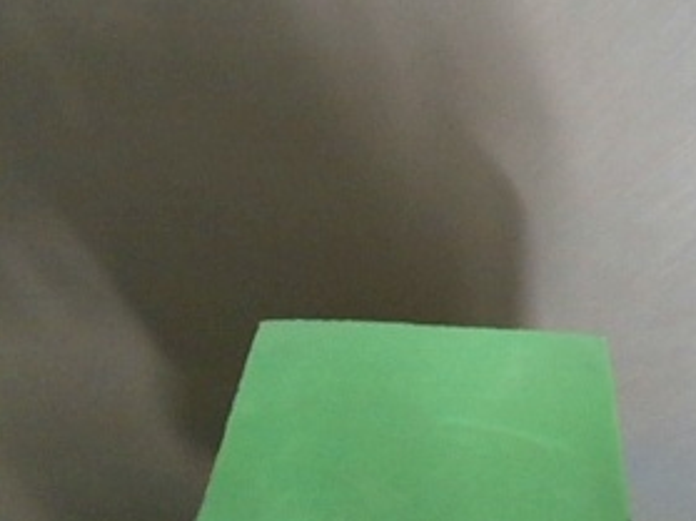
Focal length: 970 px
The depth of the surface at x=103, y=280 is 20.2 cm.
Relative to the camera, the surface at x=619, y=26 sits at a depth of 16.9 cm.
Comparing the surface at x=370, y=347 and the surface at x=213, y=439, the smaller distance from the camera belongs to the surface at x=370, y=347.
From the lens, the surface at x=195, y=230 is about 19.5 cm away.
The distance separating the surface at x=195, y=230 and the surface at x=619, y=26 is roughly 9.0 cm.
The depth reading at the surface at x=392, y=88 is 17.9 cm.
